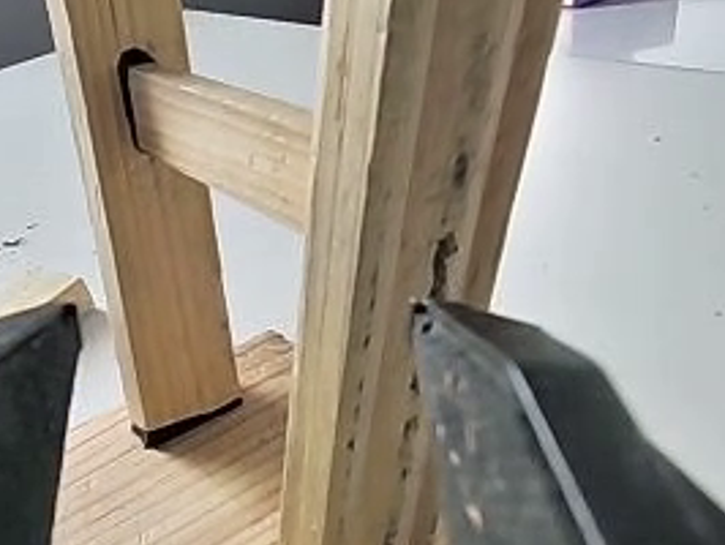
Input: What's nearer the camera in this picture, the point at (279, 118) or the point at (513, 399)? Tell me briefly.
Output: The point at (513, 399) is in front.
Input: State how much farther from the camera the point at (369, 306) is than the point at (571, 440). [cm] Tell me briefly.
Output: Approximately 7.2 centimetres.
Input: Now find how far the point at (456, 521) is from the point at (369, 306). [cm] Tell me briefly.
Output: Straight line: 5.8 centimetres.
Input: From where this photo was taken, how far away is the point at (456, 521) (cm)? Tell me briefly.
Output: 8.9 centimetres, roughly.
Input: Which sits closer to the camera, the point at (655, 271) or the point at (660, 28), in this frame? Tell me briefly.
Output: The point at (655, 271) is the nearer one.
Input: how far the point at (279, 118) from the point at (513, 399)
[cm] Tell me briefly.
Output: Around 11.2 centimetres.
